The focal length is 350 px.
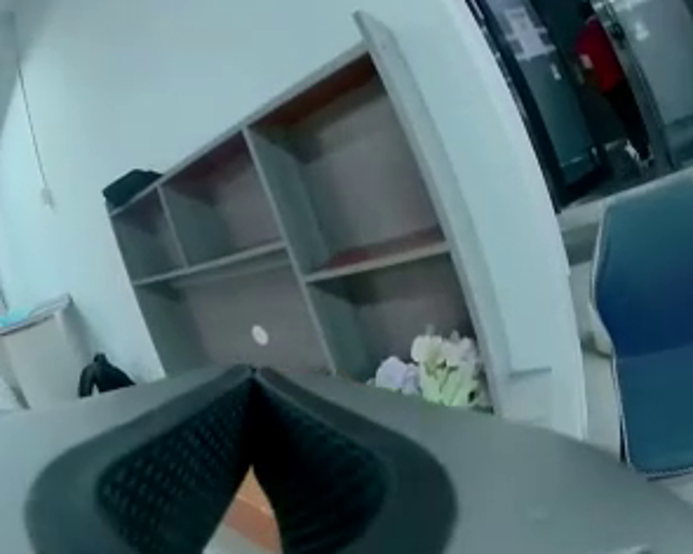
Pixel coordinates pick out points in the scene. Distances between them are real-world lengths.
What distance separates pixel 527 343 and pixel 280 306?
0.508 m

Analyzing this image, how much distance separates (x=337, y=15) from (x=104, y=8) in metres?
0.890

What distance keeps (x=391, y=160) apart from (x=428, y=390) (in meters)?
0.362

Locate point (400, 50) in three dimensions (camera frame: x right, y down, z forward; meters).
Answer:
(0.103, -0.350, 0.491)

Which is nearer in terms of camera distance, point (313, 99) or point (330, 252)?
point (313, 99)

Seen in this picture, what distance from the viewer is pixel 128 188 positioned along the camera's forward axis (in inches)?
31.20

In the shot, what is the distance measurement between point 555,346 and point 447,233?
0.294m

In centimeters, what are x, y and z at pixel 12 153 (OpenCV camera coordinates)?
(-221.5, -72.4, 156.9)

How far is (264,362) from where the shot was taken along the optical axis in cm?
92.8

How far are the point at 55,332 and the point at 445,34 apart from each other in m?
1.906

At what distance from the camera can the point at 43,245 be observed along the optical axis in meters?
1.644

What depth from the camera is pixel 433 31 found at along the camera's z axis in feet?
1.513

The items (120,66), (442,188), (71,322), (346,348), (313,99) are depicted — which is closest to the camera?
(442,188)

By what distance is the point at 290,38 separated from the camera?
55.3cm

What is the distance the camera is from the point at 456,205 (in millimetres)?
505

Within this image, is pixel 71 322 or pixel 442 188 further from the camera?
pixel 71 322

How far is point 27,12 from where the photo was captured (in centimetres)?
99.0

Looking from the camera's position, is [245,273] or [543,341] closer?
[543,341]

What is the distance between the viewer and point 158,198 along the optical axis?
2.684 feet

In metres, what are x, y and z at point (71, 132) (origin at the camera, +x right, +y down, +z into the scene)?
(-1.121, -0.557, 1.065)

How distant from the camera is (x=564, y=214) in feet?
8.556

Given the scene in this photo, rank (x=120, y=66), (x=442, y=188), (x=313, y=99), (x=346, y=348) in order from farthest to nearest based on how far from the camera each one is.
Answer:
(x=120, y=66), (x=346, y=348), (x=313, y=99), (x=442, y=188)

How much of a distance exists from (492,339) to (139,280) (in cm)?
85.6
